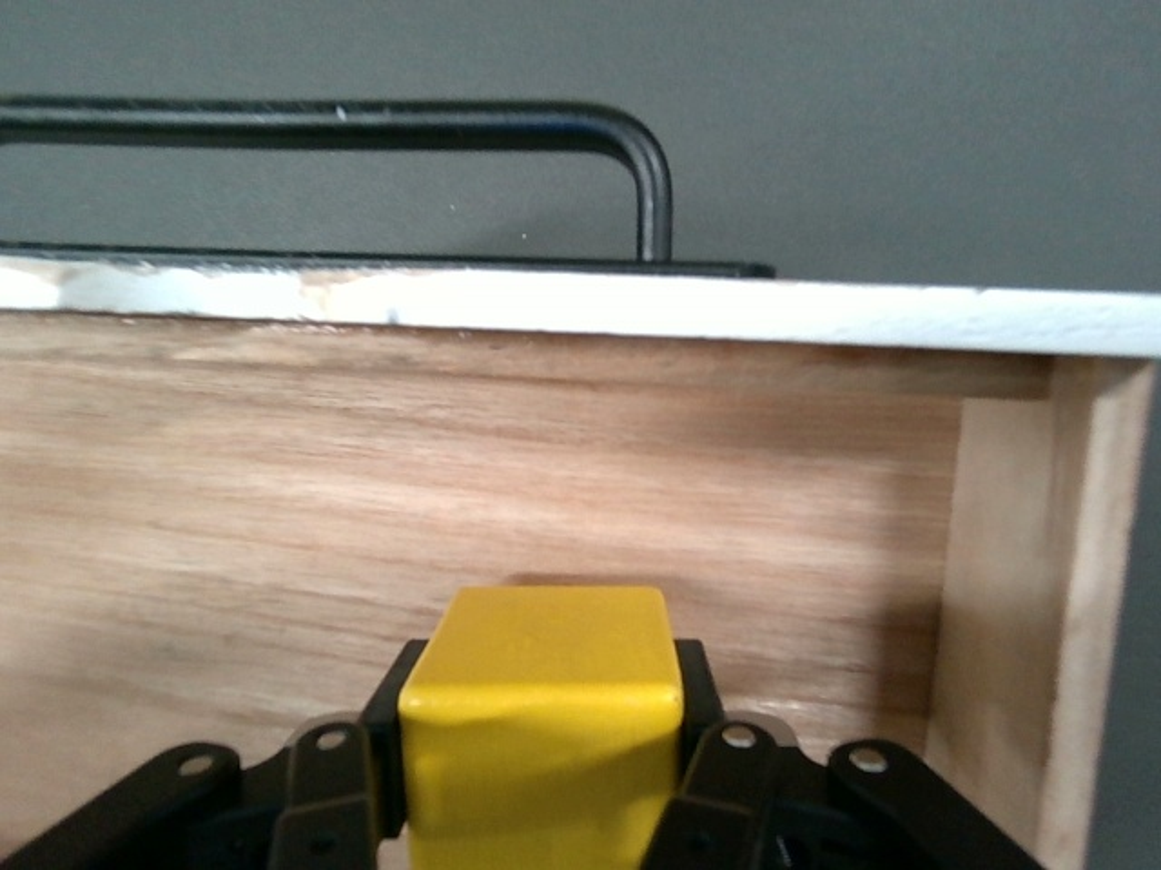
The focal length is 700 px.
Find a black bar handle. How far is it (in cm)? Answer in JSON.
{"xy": [360, 125], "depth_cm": 13.8}
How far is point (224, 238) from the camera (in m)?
0.29
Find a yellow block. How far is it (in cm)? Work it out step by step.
Position in the image: (541, 696)
Edges: (403, 728), (677, 728)
Size in pixels = 677 - 403 = 274 px
Physical size ≈ 4.8 cm
Depth = focal length · physical size / size in pixels = 700 · 4.8 / 274 = 12.3 cm
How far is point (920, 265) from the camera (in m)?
0.27
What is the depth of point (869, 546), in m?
0.17
